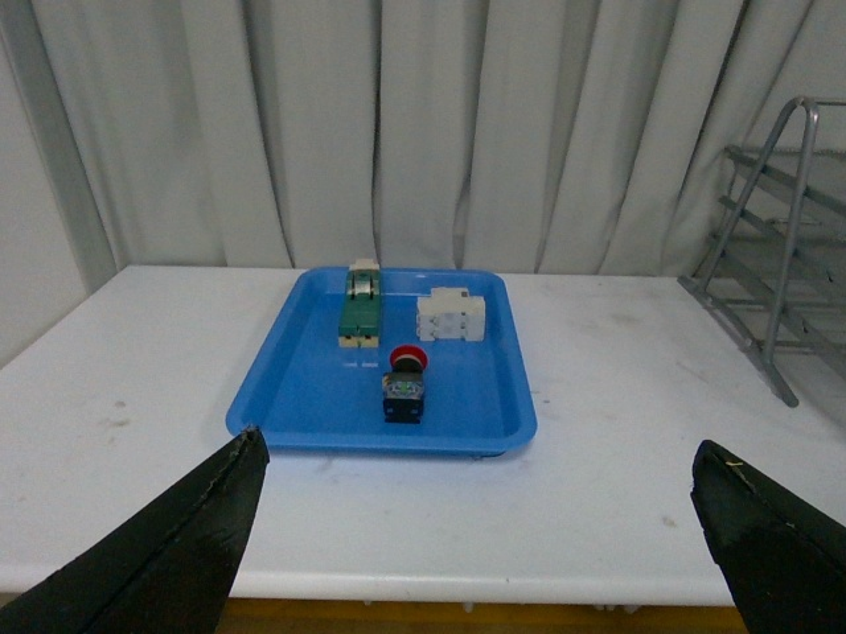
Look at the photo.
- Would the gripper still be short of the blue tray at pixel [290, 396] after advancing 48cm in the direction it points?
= No
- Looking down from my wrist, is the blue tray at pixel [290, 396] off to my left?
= Yes
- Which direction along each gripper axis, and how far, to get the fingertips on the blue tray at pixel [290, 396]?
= 13.7cm to the left, 24.8cm down and 33.2cm forward
